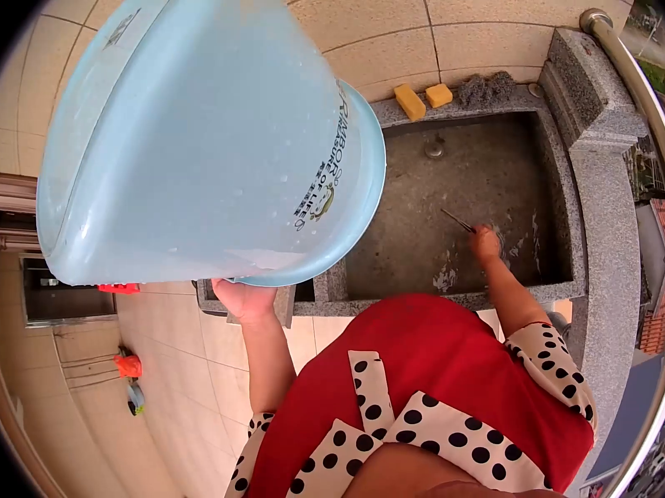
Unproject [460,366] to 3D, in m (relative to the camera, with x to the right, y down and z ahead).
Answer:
(0.132, 0.124, 0.224)

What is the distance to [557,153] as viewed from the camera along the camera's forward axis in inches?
15.74

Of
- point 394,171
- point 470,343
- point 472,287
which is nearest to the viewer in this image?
point 470,343

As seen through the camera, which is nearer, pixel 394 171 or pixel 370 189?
pixel 370 189

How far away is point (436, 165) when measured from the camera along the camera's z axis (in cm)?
70.9

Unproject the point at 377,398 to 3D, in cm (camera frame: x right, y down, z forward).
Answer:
(4.2, 14.8, 22.0)

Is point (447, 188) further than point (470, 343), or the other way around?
point (447, 188)

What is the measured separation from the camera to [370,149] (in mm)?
291

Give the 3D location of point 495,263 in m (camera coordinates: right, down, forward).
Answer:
(0.338, 0.031, 0.459)

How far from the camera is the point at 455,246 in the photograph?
0.642m

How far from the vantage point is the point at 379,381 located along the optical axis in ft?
0.783

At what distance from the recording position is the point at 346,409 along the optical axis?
22.2cm

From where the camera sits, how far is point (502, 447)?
122 millimetres

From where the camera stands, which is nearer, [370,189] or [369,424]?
[369,424]

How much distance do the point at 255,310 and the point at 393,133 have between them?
0.676 meters

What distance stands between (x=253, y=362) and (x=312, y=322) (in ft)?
4.208

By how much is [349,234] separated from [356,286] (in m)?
0.479

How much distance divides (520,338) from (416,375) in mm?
170

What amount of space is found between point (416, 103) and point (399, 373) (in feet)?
1.860

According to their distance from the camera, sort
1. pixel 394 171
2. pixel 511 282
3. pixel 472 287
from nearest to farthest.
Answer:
pixel 511 282, pixel 472 287, pixel 394 171

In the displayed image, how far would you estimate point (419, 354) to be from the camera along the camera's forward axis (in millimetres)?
256

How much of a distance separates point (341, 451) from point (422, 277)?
1.916 feet

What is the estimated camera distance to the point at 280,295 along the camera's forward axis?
68.2 centimetres
